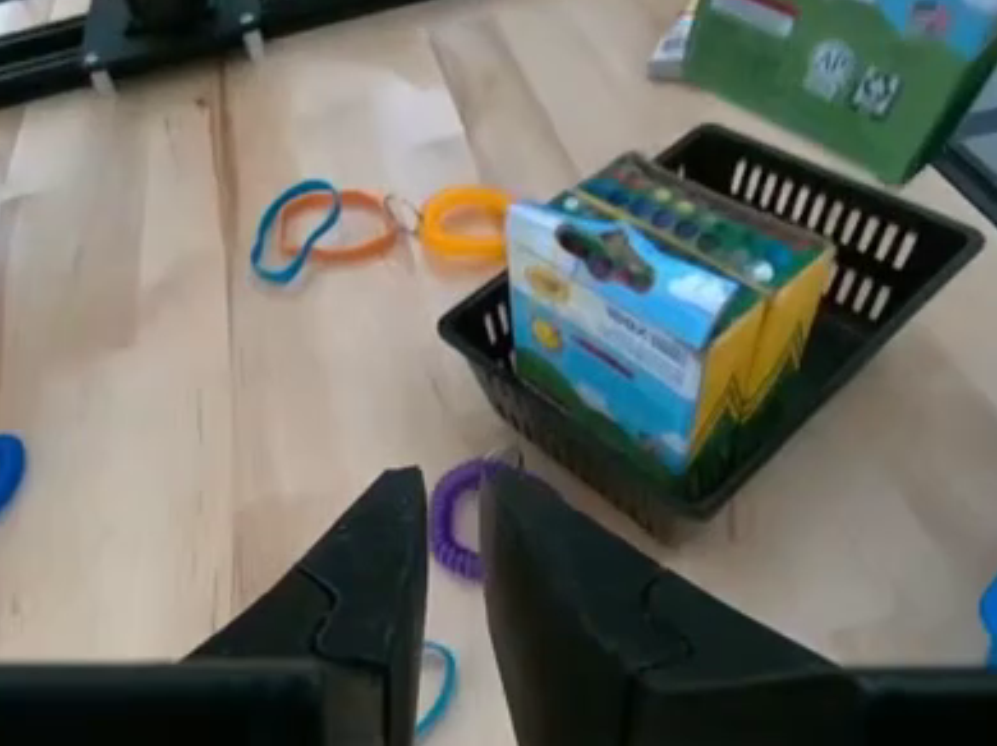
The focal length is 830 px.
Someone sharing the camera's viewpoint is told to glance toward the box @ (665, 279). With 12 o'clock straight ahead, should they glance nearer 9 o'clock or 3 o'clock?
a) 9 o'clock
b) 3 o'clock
b

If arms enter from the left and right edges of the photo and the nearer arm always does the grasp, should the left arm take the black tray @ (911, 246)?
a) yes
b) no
b

